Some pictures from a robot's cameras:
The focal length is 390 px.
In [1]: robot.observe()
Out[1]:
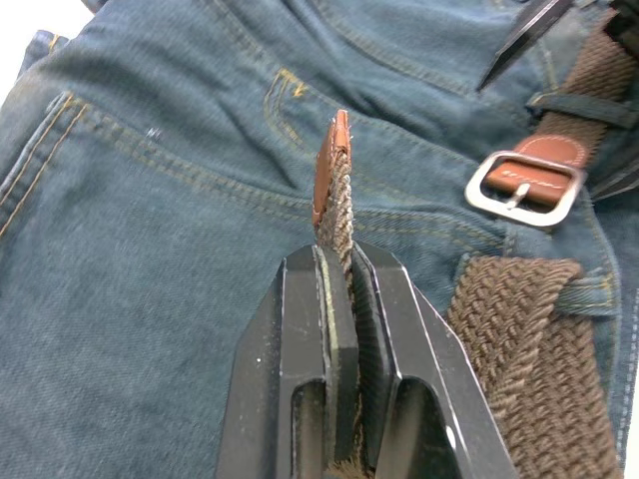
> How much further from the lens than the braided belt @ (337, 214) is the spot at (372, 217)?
0.089 meters.
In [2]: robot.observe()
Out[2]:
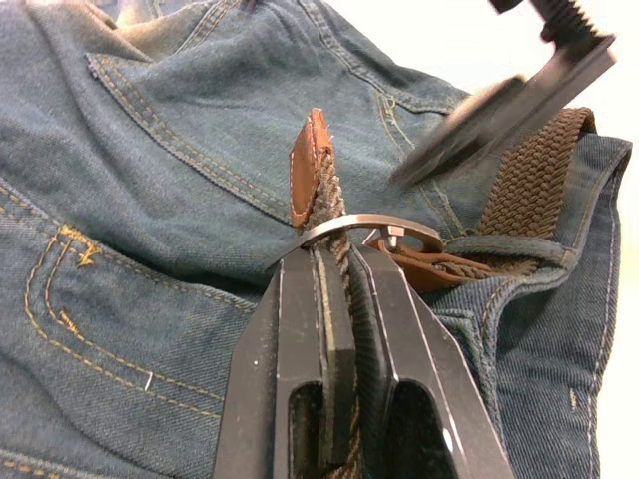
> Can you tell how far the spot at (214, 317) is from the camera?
0.141 meters.
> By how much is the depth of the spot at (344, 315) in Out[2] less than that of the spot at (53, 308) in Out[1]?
0.078 meters.
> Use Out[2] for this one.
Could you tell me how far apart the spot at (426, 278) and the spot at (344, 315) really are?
0.054 meters.
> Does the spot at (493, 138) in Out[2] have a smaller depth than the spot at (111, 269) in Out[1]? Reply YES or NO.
YES.
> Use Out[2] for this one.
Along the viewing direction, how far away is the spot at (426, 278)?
0.115 meters.
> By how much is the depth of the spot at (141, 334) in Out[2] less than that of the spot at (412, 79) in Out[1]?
0.096 meters.
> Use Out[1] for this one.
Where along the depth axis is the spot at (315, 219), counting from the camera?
0.111 meters.
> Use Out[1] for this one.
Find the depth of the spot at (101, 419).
0.129 meters.
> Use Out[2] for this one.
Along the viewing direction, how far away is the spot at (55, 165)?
0.157 meters.
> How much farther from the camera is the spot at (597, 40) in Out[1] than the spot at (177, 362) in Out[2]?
0.098 meters.
